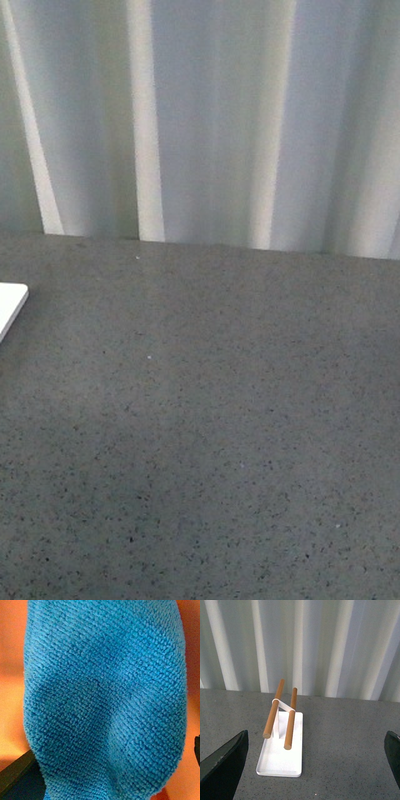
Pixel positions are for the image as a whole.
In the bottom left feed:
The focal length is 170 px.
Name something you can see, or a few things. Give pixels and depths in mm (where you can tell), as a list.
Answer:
- bin (0, 683)
- towel (104, 700): 79 mm

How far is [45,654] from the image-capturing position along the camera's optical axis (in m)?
0.073

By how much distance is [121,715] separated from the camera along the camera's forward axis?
7.6cm

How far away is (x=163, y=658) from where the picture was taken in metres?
0.069

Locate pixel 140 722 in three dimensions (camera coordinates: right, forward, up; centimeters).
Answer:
(1.7, 7.0, -1.0)

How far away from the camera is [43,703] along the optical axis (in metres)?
0.074

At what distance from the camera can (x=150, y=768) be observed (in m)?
0.067

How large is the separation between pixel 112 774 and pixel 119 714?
28 mm

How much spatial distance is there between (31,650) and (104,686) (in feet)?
0.117

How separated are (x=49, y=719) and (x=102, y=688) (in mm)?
27

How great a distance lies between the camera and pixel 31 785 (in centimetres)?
7.5

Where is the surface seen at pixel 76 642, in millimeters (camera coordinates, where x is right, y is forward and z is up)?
(-10, 72, 24)

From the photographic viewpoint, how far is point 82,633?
0.071 meters

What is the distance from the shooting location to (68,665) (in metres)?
0.074

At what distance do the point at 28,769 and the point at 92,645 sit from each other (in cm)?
6.0
